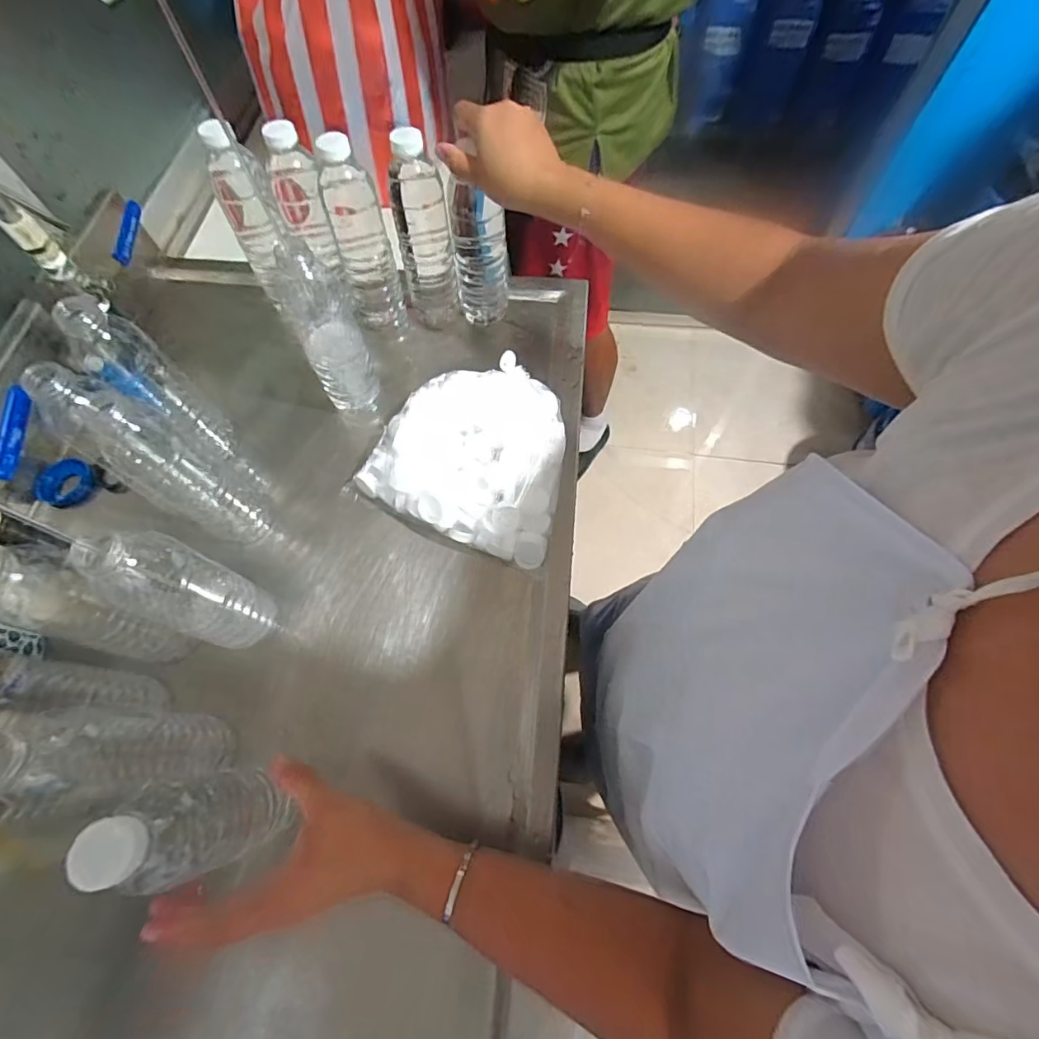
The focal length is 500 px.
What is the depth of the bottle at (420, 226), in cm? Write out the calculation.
Opposite edges: (402, 126), (441, 327)
Actual size ≈ 23.7 cm
Size in the image = √((441 - 402)² + (327 - 126)²) = 205 px
Distance = focal length × actual size / size in the image = 500 × 23.7 / 205 = 57.8 cm
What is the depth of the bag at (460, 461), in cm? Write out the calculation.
Opposite edges: (357, 470), (545, 557)
Actual size ≈ 22.8 cm
Size in the image = √((545 - 357)² + (557 - 470)²) = 207 px
Distance = focal length × actual size / size in the image = 500 × 22.8 / 207 = 55.1 cm
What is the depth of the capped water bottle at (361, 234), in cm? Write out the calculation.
Opposite edges: (330, 132), (387, 339)
Actual size ≈ 24.8 cm
Size in the image = √((387 - 330)² + (339 - 132)²) = 215 px
Distance = focal length × actual size / size in the image = 500 × 24.8 / 215 = 57.7 cm
